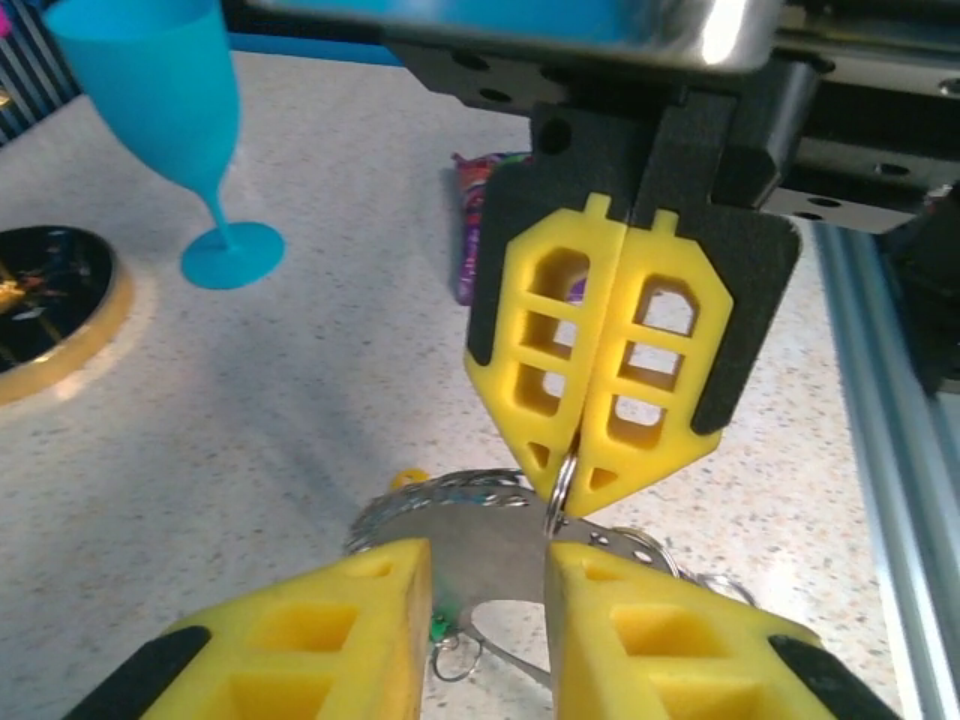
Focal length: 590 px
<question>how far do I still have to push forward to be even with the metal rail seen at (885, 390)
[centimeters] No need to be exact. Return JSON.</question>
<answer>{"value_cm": 24}</answer>
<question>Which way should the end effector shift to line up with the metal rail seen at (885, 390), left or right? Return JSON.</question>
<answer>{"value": "right"}</answer>
